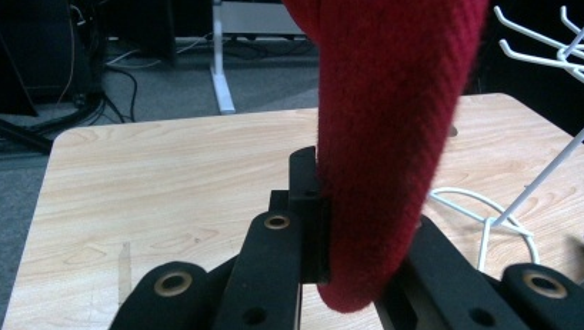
Input: Pixel (153, 15) vs pixel (199, 46): is the first one nearer the camera?
Output: yep
Input: Is pixel (287, 297) more in the foreground than pixel (69, 97)?
Output: yep
Input: i need the depth for pixel (86, 246)
Roughly is fine. Say it as you would aloud.
Output: twenty-eight centimetres
Input: Pixel (42, 226) and pixel (86, 30): how much farther off is the second one? Roughly is fine. Say it as you would aloud.
Output: one hundred six centimetres
Input: Straight-line distance, pixel (199, 46) to pixel (287, 297)? Roughly is fine. Say it as you would aloud.
Output: two hundred nine centimetres
Input: Between pixel (86, 30) and pixel (42, 226), how far is it? Roughly is fine. Say it as you would aloud.
Output: one hundred forty-one centimetres
